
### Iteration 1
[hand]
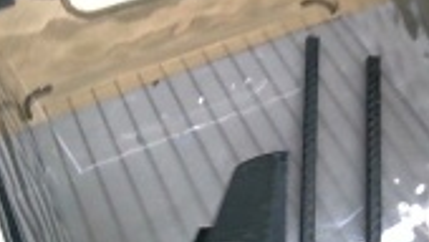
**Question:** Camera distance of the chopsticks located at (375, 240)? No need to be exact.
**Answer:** around 20 cm


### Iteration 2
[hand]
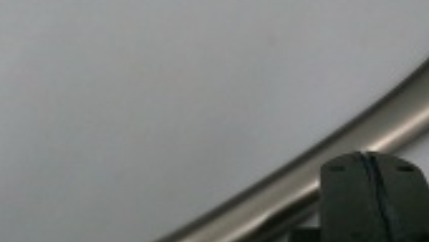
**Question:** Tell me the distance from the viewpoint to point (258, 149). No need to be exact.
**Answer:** around 13 cm

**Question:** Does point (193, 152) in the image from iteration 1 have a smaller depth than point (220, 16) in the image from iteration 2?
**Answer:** no

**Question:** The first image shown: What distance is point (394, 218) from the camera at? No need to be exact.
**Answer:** around 20 cm

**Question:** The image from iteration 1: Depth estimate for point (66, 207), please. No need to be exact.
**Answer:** around 22 cm

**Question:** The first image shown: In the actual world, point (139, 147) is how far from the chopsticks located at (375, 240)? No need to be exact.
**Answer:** around 10 cm

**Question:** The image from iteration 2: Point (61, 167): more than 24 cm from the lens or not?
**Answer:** no

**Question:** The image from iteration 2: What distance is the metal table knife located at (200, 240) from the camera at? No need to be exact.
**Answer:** around 11 cm

